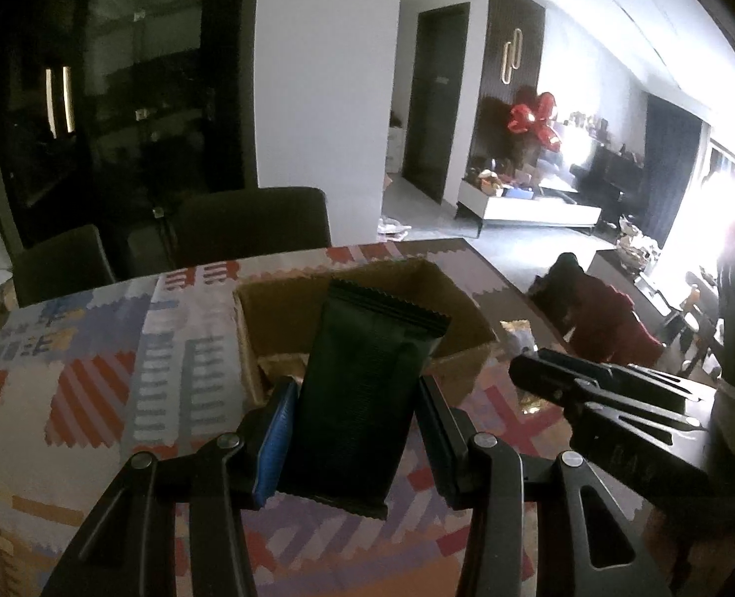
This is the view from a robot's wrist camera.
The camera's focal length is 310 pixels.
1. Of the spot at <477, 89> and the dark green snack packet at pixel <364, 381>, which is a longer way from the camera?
Probably the spot at <477, 89>.
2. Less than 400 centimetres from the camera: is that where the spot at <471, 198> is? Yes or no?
Yes
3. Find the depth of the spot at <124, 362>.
36.7 centimetres.
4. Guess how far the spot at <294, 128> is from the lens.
The spot at <294, 128> sits about 111.3 centimetres away.
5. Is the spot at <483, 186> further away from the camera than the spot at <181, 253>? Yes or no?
Yes
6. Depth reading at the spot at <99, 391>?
That's 31.5 centimetres.
